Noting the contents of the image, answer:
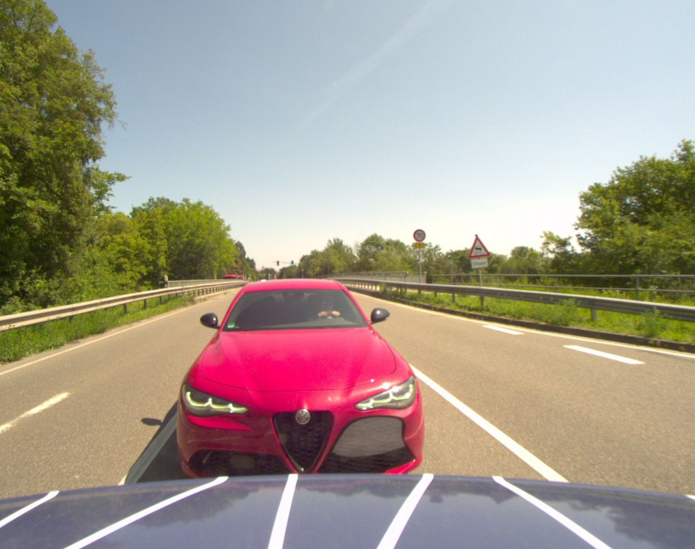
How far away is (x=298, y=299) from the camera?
176 inches

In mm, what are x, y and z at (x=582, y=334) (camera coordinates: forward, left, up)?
(9675, -5066, -1333)

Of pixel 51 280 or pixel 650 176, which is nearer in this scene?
pixel 51 280

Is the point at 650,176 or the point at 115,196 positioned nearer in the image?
the point at 115,196

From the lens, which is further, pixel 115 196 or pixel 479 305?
pixel 115 196

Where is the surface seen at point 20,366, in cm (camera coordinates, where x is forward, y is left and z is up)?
(684, 629, -178)

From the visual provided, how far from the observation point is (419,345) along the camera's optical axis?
8972mm

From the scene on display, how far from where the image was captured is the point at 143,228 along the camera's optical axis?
196 feet

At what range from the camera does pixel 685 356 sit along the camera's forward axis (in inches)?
302

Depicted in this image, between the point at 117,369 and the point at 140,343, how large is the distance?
2.79m

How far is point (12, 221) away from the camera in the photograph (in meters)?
12.2

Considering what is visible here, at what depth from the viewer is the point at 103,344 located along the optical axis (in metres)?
9.13

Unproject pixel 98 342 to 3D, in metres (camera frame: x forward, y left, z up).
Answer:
(9.57, 6.53, -1.77)

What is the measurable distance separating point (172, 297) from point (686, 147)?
34086mm

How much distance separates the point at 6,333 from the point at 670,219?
31.7m

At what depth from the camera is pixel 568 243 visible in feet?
110

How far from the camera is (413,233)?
1903 centimetres

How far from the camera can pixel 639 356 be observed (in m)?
7.90

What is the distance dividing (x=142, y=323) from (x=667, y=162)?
35.0 metres

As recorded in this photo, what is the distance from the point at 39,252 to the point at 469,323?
580 inches

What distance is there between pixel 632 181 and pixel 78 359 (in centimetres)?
3311

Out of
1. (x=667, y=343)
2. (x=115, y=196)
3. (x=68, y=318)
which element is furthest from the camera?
(x=115, y=196)

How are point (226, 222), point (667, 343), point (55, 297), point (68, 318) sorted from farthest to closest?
point (226, 222), point (55, 297), point (68, 318), point (667, 343)
